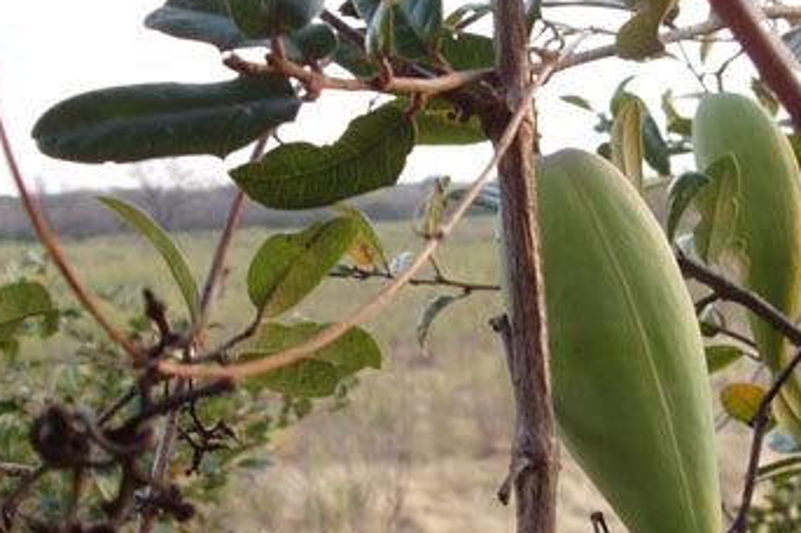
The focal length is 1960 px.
[request] The green seed pod at (631, 370) — depth?
[reply] From where the picture was taken, the green seed pod at (631, 370) is about 447 millimeters away.
[request] Could you tell me how far apart the green seed pod at (631, 370) and the green leaf at (164, 120) really are?
[reply] The 3D distance between the green seed pod at (631, 370) and the green leaf at (164, 120) comes to 118 millimeters.
[request] How far is the green leaf at (164, 120) from me, looking through this camera?
[reply] The green leaf at (164, 120) has a depth from the camera of 427 millimeters.
[request] Estimate the distance from the camera to the spot at (295, 12).
[reply] Judging by eye, the spot at (295, 12) is 428 millimeters from the camera.
[request] What's the straight distance from the spot at (255, 178) over to the spot at (155, 134)?
[reply] The estimated distance from the spot at (155, 134) to the spot at (255, 178) is 30 millimeters.
[request] For this image, determine the depth of the spot at (643, 400).
[reply] In camera coordinates, the spot at (643, 400) has a depth of 448 millimeters.
